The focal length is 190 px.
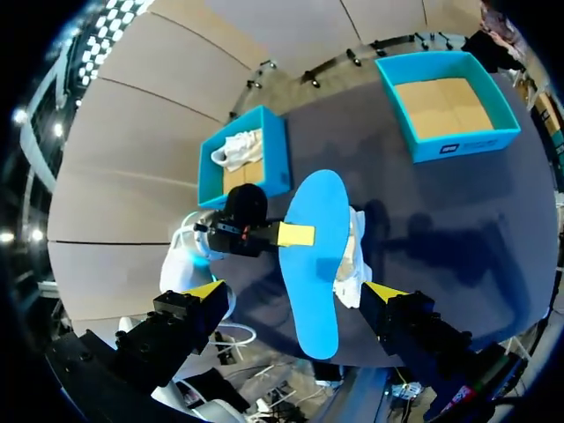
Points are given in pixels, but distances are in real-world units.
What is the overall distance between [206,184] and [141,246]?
1.047 metres

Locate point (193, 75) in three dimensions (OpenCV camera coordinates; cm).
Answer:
(-108.3, -151.4, 132.8)

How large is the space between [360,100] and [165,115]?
1818mm

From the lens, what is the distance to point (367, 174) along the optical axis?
1.669ft

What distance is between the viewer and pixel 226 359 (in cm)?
190.8

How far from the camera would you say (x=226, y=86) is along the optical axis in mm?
1725

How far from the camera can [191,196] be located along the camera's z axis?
177.1cm

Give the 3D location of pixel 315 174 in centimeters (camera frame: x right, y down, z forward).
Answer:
(2.7, -5.5, 24.0)

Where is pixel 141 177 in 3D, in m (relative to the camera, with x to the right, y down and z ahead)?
(-1.438, -0.368, 1.274)

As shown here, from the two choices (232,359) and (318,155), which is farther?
(232,359)

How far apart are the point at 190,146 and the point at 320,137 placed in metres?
1.698

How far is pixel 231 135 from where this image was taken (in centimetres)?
68.8

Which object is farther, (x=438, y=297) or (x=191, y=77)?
(x=191, y=77)

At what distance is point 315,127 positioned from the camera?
605 millimetres

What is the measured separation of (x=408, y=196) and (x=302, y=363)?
1661 mm

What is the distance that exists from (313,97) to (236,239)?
68.14 inches

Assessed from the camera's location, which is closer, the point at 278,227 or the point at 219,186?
the point at 278,227

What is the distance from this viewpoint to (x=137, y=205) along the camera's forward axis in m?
1.189

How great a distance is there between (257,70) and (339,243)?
8.724 feet

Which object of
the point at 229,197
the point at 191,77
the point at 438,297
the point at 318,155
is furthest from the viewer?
the point at 191,77

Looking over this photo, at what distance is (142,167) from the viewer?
126.6cm

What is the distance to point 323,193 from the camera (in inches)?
8.75

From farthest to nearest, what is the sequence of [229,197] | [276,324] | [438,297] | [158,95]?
[158,95], [276,324], [438,297], [229,197]
